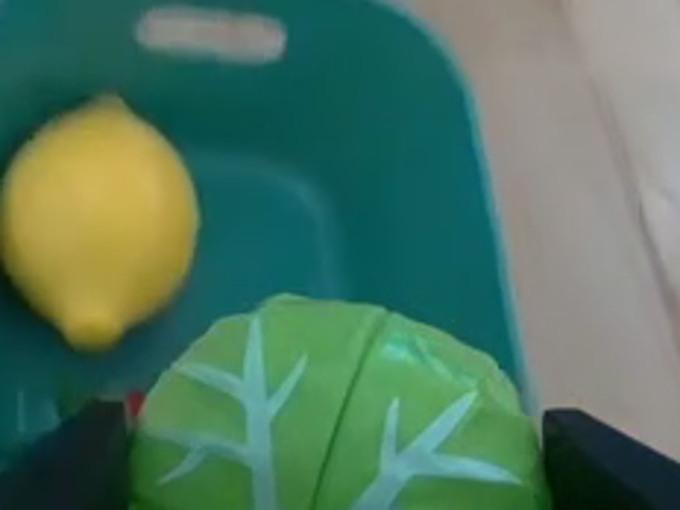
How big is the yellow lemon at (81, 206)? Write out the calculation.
True size ≈ 4.6 cm
Edges: (21, 145), (172, 297)
Size in pixels = sqrt((172 - 21)^2 + (297 - 145)^2) = 214 px
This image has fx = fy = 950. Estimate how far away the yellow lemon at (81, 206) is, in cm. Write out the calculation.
Distance from the camera = focal length * true size / size in pixels = 950 * 4.6 / 214 = 20.4 cm
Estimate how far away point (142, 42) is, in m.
0.212
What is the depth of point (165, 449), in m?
0.097
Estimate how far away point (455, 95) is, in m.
0.205
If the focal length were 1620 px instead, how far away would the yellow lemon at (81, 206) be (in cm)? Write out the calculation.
Distance from the camera = focal length * true size / size in pixels = 1620 * 4.6 / 214 = 34.8 cm
